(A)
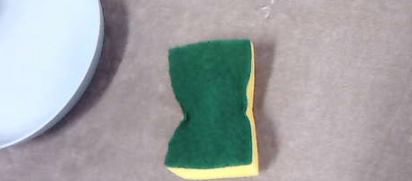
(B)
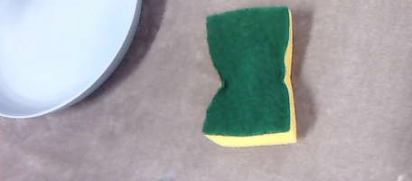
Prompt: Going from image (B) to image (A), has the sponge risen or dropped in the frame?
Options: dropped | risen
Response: dropped

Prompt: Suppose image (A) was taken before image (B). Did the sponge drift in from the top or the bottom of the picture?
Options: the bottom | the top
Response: the bottom

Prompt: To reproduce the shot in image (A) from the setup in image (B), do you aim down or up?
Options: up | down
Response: up

